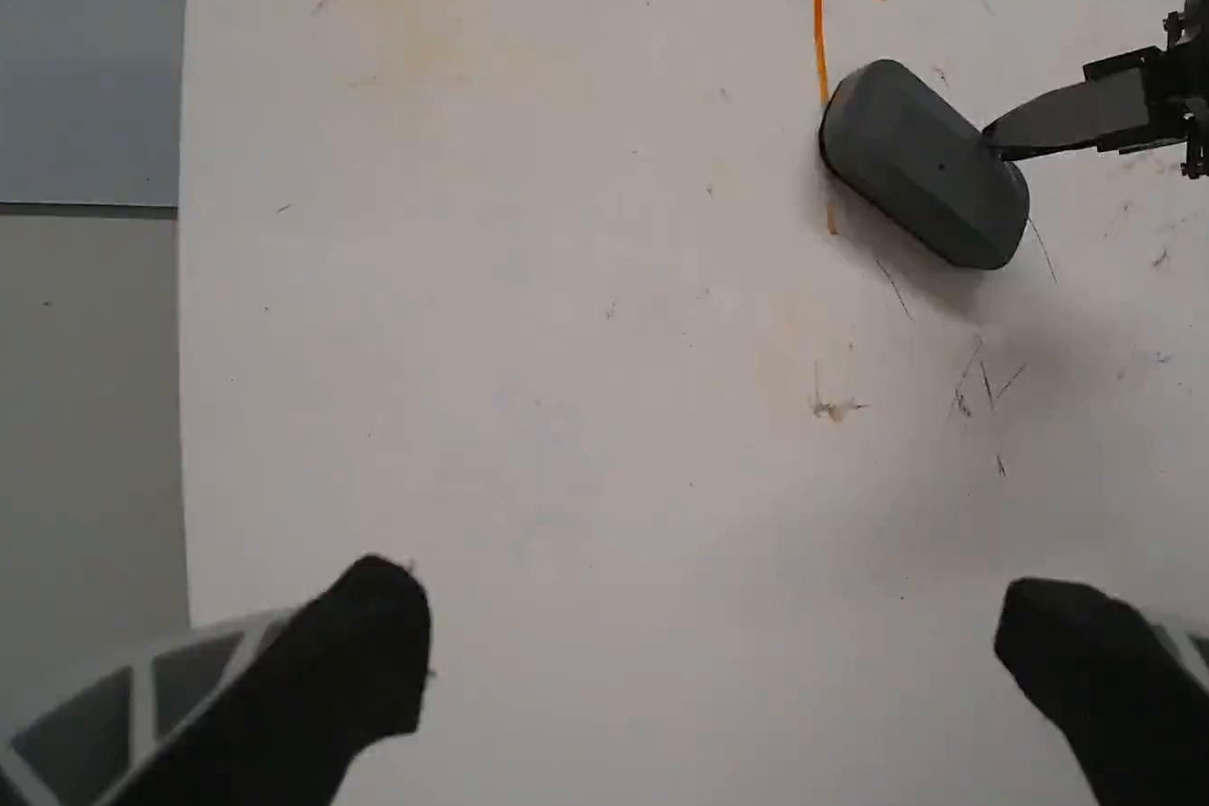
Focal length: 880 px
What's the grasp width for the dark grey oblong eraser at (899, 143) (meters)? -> 0.061m.
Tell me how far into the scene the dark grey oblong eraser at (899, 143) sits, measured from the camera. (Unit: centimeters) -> 39.7cm.
